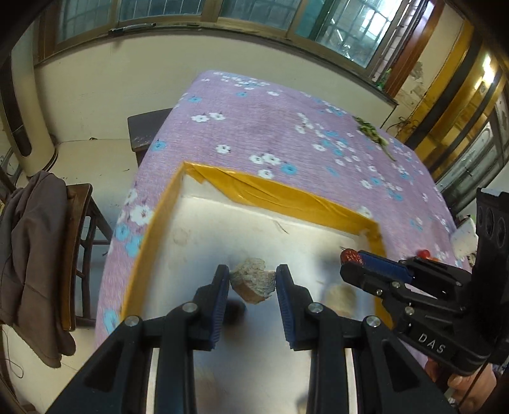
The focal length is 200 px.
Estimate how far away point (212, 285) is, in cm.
9.6
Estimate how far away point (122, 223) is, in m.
0.158
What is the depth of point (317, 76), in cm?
88.9
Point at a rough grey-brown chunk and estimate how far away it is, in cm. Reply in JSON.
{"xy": [253, 280], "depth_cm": 10.4}
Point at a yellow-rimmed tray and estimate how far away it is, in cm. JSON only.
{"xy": [280, 194], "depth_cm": 18.2}
